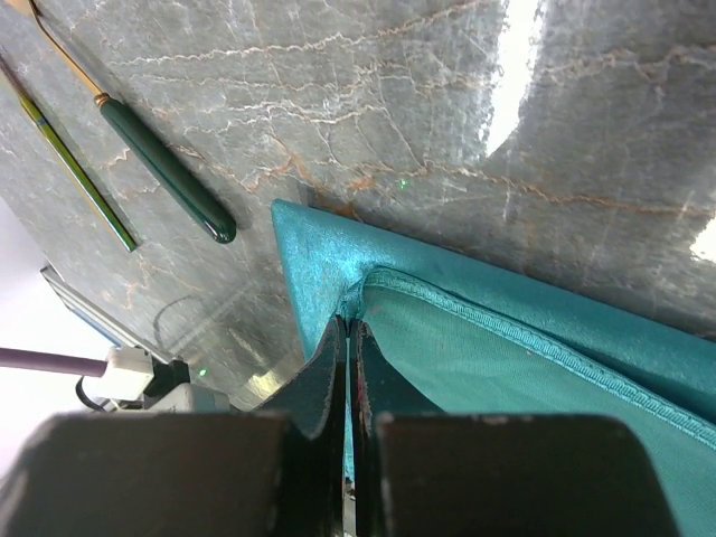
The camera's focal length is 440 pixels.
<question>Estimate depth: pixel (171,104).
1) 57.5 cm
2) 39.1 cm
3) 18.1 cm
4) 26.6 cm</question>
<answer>3)</answer>
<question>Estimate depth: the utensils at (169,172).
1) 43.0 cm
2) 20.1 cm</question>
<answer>2)</answer>
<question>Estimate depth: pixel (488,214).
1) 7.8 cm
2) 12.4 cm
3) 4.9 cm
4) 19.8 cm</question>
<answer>2)</answer>
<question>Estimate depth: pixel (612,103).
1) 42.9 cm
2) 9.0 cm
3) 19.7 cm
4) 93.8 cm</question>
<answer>2)</answer>
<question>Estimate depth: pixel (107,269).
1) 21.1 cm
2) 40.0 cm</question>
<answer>2)</answer>
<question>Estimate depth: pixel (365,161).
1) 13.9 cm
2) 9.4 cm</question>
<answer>1)</answer>
